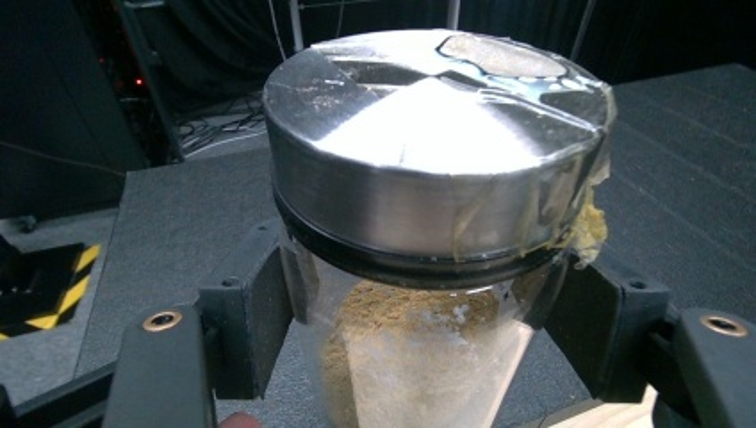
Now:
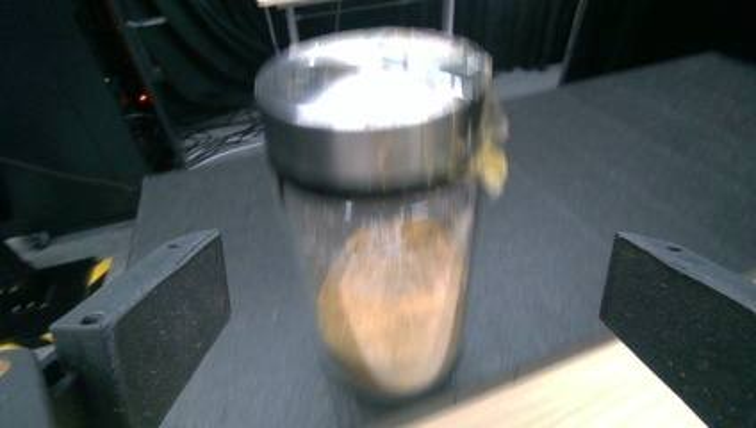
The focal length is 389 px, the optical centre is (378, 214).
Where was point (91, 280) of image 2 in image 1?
[79, 267]
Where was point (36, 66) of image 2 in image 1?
[27, 44]
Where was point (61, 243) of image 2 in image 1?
[48, 227]
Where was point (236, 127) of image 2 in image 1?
[233, 116]
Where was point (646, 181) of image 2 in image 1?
[677, 200]
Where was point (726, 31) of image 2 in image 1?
[735, 42]
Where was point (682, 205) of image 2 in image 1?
[717, 231]
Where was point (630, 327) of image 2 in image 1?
on the gripper
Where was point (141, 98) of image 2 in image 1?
[137, 82]
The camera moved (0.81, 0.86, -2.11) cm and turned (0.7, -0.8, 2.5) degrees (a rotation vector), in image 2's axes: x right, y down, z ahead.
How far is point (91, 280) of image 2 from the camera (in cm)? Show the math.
In image 1: (79, 267)
Lens distortion: small
With the camera's turn undone = (79, 267) rotated by (-0.7, 0.8, -2.5) degrees = (90, 284)
Parallax in y = 284 − 280 = 4 px, too small to triangulate
Depth ≈ 127.6 cm
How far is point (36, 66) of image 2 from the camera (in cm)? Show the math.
In image 1: (27, 44)
Lens distortion: small
With the camera's turn undone = (27, 44) rotated by (-0.7, 0.8, -2.5) degrees = (32, 67)
Parallax in x = 32 − 36 = -4 px, too small to triangulate
Depth ≈ 112.3 cm
